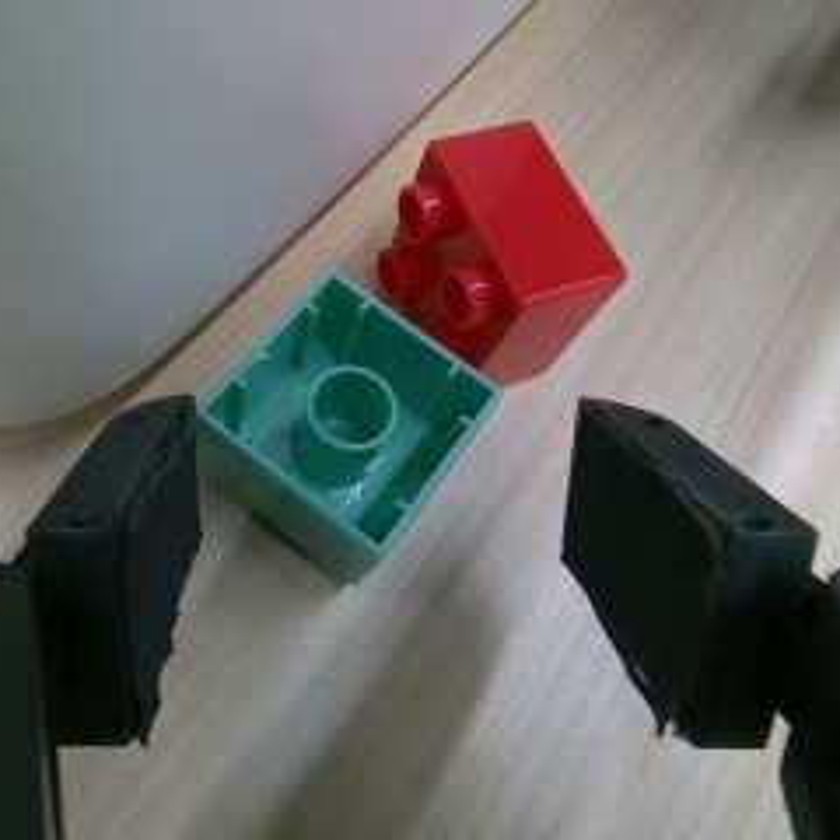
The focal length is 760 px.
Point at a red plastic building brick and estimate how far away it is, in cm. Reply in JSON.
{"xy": [498, 264], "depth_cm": 10.8}
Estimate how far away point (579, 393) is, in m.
0.138
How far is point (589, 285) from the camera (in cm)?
10.9
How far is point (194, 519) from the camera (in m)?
0.096
